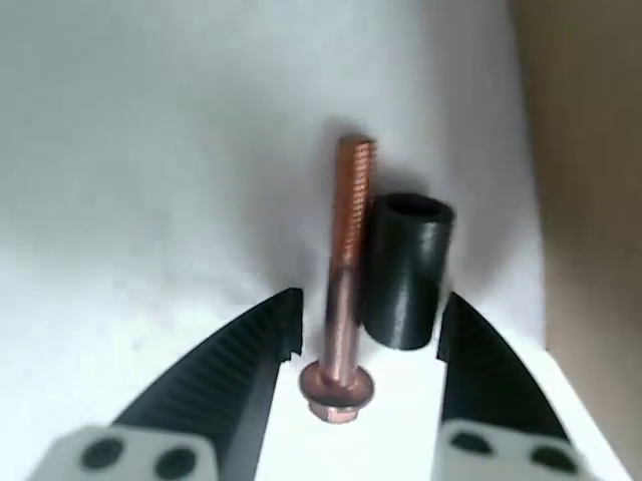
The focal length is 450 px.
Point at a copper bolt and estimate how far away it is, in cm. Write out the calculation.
Location: (337, 388)
Opposite edges: (336, 423), (338, 144)
Apparent span = sqrt((338 - 336)^2 + (423 - 144)^2) = 279 px
Actual span ≈ 8.4 cm
Depth = focal length * actual span / apparent span = 450 * 8.4 / 279 = 13.5 cm
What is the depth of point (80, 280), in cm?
13.7
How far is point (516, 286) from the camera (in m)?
0.138
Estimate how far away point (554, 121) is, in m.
0.108
